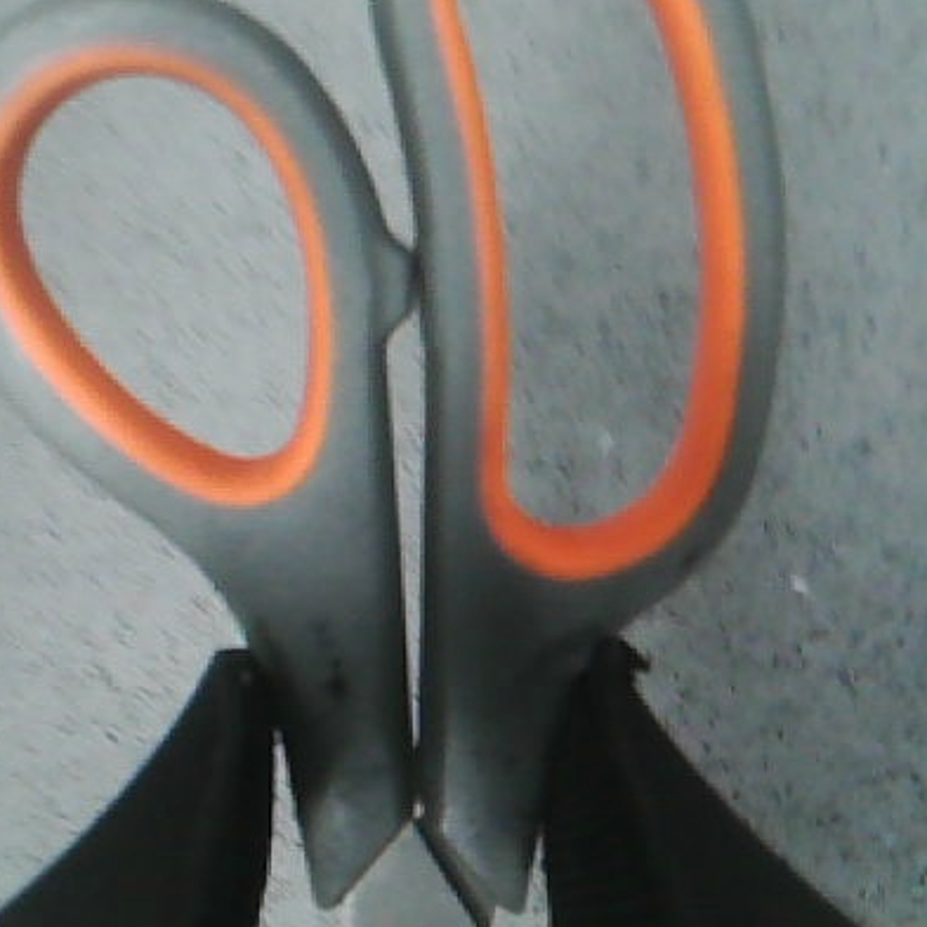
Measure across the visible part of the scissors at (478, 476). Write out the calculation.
Real span ≈ 6.6 cm
Opposite edges: (45, 440), (741, 499)
Span in pixels = √((741 - 45)² + (499 - 440)²) = 698 px
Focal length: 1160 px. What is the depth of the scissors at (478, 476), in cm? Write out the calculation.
Distance from the camera = focal length · real span / span in pixels = 1160 · 6.6 / 698 = 11.0 cm
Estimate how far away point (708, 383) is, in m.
0.112
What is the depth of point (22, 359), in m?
0.102
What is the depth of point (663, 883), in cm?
7.6
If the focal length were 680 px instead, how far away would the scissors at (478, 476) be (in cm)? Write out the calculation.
Distance from the camera = focal length · real span / span in pixels = 680 · 6.6 / 698 = 6.4 cm
